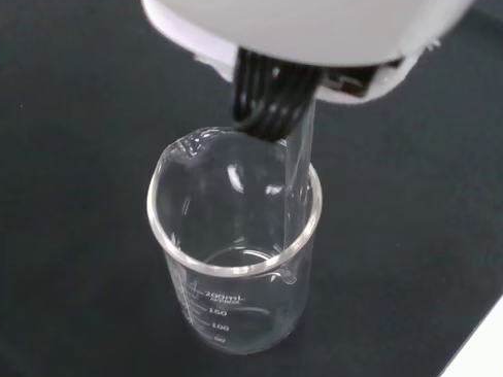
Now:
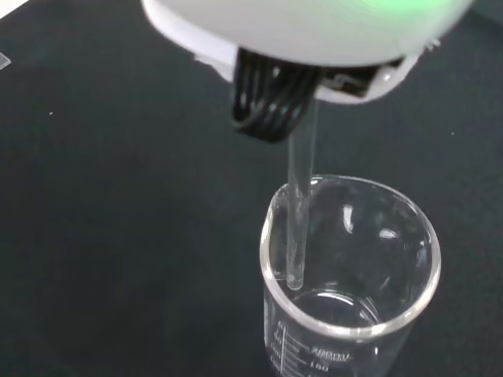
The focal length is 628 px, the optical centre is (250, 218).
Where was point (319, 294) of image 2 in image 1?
[228, 250]
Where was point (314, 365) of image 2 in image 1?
[214, 310]
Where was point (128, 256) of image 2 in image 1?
[48, 225]
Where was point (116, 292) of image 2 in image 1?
[37, 259]
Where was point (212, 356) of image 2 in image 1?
[131, 315]
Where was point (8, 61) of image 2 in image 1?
out of view
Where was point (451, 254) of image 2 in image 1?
[363, 207]
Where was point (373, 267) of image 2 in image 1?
[275, 218]
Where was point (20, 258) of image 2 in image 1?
out of view
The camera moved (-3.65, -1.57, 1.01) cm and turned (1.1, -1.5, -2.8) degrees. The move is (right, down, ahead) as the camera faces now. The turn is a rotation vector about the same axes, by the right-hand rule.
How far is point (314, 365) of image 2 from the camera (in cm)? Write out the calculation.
Match in image 1: (214, 310)
Lens distortion: small
Without the rotation = (214, 310) rotated by (-1.1, 1.5, 2.8) degrees = (226, 321)
Shift in x = 226 - 314 = -88 px
Pixels from centre = 226 - 250 = -24 px
Depth = (focal length * move right - pixels from centre * move ahead) / shift = (628 * (-3.65) - (-24) * 1.01) / (-88) = (-2292.2 - (-24.24)) / (-88) = -2267.96 / (-88) = 25.8 cm
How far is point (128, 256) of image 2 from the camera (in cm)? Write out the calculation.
Match in image 1: (48, 225)
Lens distortion: small
Without the rotation = (48, 225) rotated by (-1.1, 1.5, 2.8) degrees = (66, 228)
Shift in x = 66 - 128 = -62 px
Pixels from centre = 66 - 250 = -184 px
Depth = (focal length * move right - pixels from centre * move ahead) / shift = (628 * (-3.65) - (-184) * 1.01) / (-62) = (-2292.2 - (-185.84)) / (-62) = -2106.36 / (-62) = 34.0 cm
